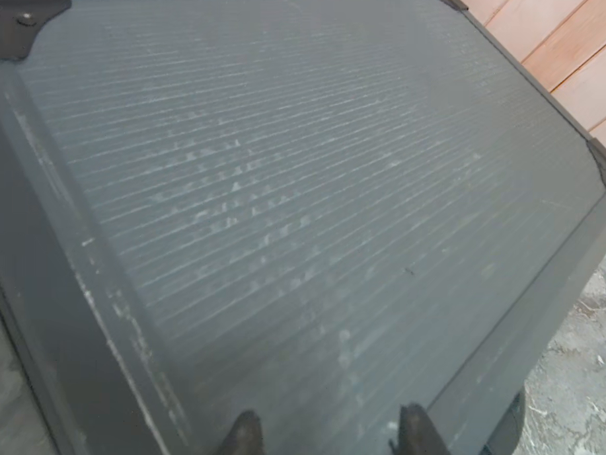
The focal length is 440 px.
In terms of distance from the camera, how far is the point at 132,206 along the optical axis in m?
0.14

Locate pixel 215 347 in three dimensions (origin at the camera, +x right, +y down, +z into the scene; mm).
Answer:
(-23, 29, 125)

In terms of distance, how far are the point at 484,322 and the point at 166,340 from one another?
11.6 cm

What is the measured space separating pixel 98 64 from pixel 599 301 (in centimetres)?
43.4

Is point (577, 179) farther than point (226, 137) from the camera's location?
Yes

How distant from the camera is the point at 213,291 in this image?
5.21 inches

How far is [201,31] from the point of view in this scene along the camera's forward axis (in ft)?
0.60

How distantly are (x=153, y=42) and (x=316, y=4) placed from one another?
10.1cm

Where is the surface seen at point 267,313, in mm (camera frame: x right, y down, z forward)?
(-10, 23, 136)

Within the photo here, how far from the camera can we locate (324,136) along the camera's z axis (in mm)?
183

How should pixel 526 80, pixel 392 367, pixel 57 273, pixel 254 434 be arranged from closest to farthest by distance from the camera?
pixel 254 434 < pixel 57 273 < pixel 392 367 < pixel 526 80

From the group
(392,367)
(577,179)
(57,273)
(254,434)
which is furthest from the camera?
(577,179)

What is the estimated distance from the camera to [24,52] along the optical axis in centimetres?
14.3

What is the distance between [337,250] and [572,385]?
279 mm

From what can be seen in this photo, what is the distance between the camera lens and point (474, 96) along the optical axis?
25.3 cm

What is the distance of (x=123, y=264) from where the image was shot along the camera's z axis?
12.6 cm

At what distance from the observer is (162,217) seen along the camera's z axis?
0.14m

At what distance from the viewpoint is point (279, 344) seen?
0.436 ft

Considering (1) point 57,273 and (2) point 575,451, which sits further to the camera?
(2) point 575,451

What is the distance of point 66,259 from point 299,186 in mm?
77

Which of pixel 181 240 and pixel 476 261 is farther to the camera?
pixel 476 261

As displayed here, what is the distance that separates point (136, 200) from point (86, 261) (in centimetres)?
2.2

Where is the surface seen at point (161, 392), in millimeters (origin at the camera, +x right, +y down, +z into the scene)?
(-34, 36, 114)
